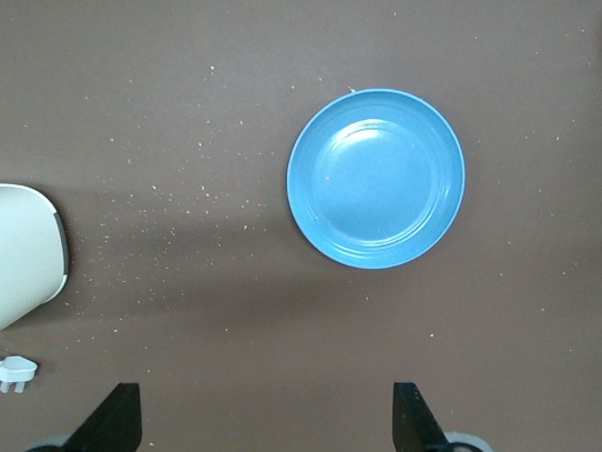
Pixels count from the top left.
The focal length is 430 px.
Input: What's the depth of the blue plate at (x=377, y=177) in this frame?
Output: The distance between the lens and the blue plate at (x=377, y=177) is 0.492 metres.
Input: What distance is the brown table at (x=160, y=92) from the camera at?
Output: The brown table at (x=160, y=92) has a depth from the camera of 0.462 metres.
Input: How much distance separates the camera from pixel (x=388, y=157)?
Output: The depth of pixel (x=388, y=157) is 0.489 metres.
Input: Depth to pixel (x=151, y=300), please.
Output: The camera's distance to pixel (x=151, y=300) comes out to 0.503 metres.
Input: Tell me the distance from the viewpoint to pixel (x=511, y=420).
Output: Pixel (x=511, y=420) lies at roughly 0.577 metres from the camera.
